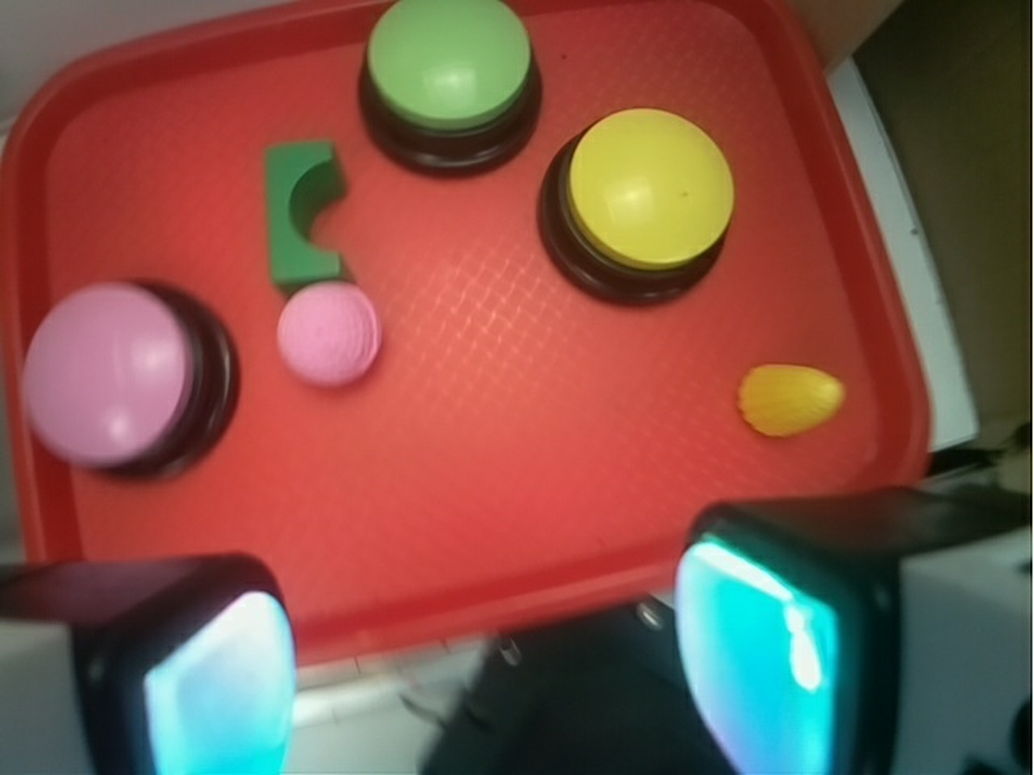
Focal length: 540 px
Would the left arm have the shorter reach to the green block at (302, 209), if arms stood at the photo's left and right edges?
yes
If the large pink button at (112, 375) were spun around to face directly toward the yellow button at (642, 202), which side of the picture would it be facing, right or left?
right
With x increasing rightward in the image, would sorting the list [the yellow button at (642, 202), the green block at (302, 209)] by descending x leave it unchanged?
yes
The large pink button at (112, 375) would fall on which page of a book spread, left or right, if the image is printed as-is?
left
